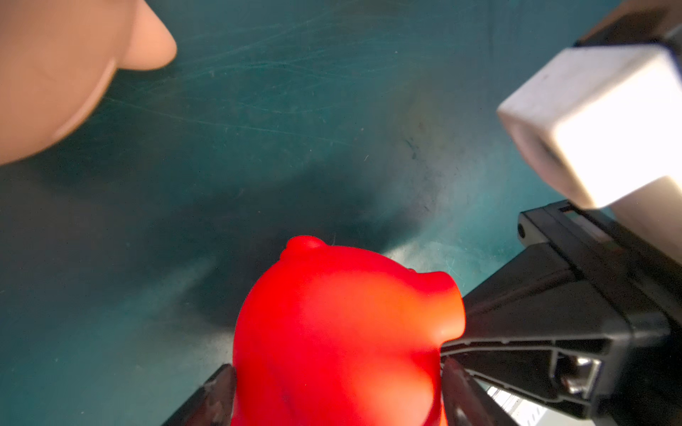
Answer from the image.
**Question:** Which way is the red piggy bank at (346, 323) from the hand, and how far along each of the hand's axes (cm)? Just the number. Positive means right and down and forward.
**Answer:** 0.3, -1.7, 0.1

